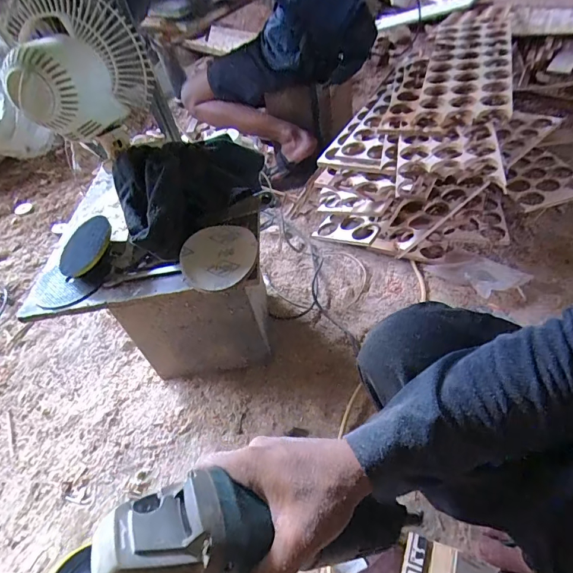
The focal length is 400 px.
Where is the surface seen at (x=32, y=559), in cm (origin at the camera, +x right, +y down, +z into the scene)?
(-38.0, 40.8, 59.9)

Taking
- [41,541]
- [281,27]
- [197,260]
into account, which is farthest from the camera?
[281,27]

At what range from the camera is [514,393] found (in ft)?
0.986

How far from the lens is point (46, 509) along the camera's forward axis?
2.129 feet

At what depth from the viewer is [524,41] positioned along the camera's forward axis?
118.7 cm

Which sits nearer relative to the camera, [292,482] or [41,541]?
[292,482]

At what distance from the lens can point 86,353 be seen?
846 mm

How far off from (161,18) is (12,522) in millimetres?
1180

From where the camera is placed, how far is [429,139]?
78.6 cm

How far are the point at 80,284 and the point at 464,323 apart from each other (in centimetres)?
47.9

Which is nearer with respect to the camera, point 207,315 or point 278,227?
point 207,315

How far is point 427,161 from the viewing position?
74.4 centimetres

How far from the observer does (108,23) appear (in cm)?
49.7

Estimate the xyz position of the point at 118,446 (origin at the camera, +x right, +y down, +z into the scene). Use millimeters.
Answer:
(-291, 278, 694)

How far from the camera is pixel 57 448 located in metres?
0.717

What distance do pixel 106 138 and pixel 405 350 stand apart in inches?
18.07

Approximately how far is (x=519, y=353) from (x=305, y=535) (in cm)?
21.3

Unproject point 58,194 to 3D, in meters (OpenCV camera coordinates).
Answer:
(-0.710, -0.287, 1.247)

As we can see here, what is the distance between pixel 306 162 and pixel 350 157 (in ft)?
1.065

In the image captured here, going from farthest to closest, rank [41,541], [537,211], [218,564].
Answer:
[537,211]
[41,541]
[218,564]

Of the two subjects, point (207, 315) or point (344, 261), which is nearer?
point (207, 315)

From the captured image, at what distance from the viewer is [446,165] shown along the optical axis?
2.514ft

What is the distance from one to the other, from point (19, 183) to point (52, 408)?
3.155 ft
